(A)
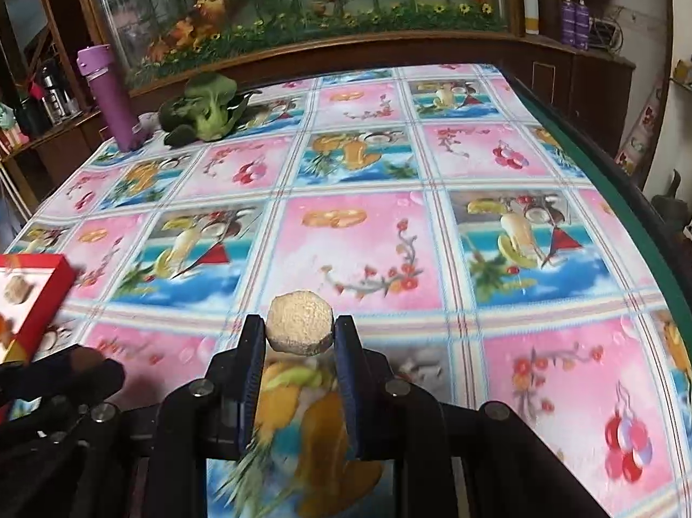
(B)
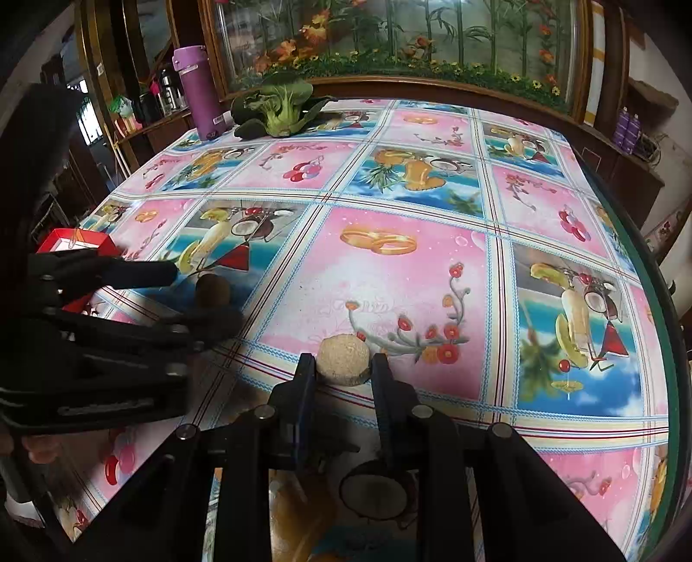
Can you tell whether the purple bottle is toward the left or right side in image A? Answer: left
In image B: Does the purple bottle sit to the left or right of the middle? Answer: left
